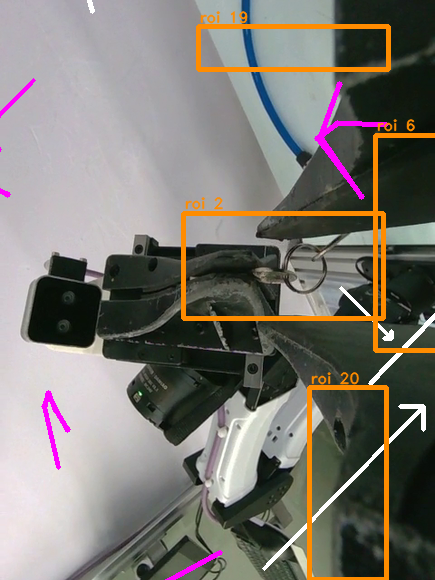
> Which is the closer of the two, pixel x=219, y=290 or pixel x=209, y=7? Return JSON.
{"value": "pixel x=219, y=290"}
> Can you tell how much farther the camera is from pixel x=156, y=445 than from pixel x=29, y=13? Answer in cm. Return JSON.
{"value_cm": 17.4}
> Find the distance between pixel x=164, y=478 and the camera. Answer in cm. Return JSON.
{"value_cm": 76.9}
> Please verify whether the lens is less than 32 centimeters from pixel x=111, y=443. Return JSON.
{"value": false}
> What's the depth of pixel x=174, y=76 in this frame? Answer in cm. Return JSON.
{"value_cm": 68.5}
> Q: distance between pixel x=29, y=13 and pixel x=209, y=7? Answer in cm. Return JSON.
{"value_cm": 27.9}
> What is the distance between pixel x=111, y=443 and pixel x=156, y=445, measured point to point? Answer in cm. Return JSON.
{"value_cm": 8.8}
